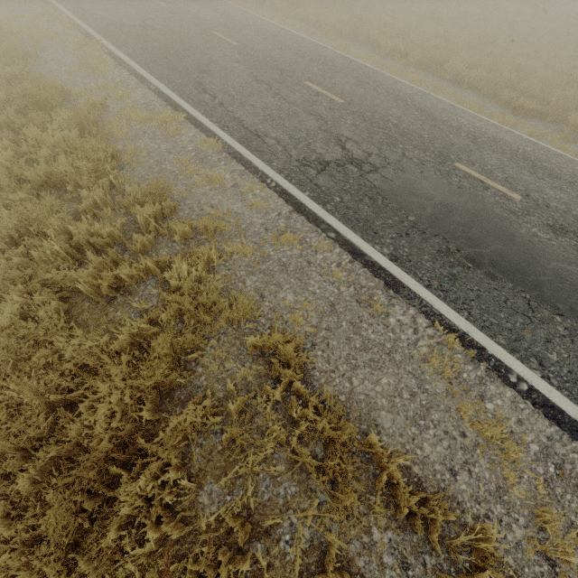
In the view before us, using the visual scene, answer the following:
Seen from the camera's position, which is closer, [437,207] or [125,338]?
[125,338]

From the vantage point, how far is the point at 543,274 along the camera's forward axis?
464cm

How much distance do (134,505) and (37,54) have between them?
38.1ft

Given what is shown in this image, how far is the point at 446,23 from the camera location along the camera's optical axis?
53.8 ft

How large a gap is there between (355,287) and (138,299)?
3.09 m

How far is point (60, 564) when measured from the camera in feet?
7.28

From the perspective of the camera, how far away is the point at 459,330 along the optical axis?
3.97m

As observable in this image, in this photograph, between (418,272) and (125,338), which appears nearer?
(125,338)

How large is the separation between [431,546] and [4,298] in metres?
5.60

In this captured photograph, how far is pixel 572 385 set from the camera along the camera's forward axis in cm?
361

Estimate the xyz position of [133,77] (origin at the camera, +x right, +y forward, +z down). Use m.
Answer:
(-4.29, 7.95, -5.83)

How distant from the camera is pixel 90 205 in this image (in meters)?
4.70

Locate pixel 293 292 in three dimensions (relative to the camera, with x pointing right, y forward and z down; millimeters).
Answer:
(60, 4238, 46)

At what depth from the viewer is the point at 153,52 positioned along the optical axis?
28.8 feet

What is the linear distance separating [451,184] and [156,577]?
727 centimetres

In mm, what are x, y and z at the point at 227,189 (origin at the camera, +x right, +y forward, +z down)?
(-1181, 5516, -1905)

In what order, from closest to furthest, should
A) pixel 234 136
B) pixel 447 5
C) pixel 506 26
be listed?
1. pixel 234 136
2. pixel 506 26
3. pixel 447 5

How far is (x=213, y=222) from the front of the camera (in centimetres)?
469

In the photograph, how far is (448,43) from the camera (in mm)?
12375

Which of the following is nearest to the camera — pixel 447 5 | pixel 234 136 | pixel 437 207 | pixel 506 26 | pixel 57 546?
pixel 57 546

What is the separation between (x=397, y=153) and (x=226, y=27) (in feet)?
31.0

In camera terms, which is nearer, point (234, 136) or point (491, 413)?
point (491, 413)

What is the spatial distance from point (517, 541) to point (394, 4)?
24552 millimetres
